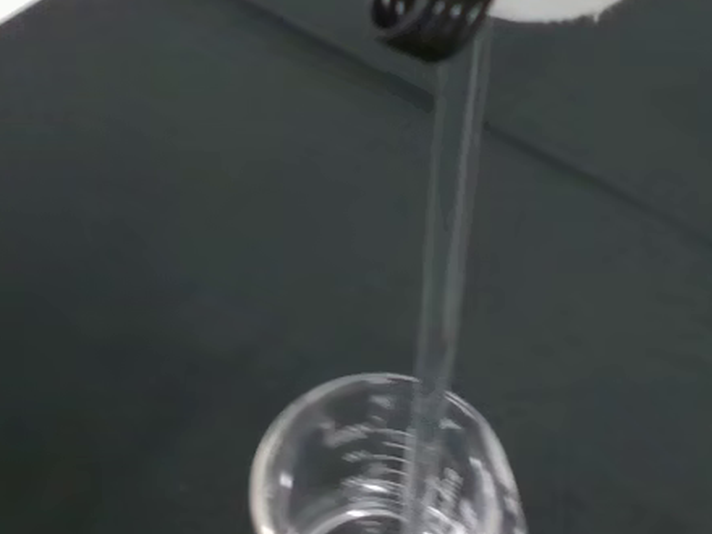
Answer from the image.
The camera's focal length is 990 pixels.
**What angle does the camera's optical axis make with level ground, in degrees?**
51

